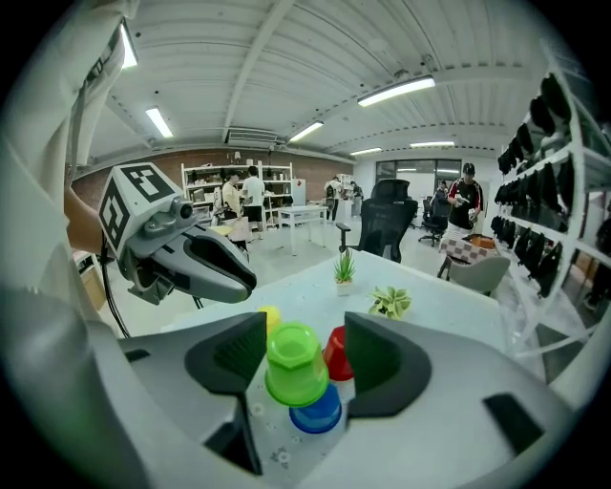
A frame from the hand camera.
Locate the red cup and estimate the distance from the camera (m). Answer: <338, 353>, 0.17m
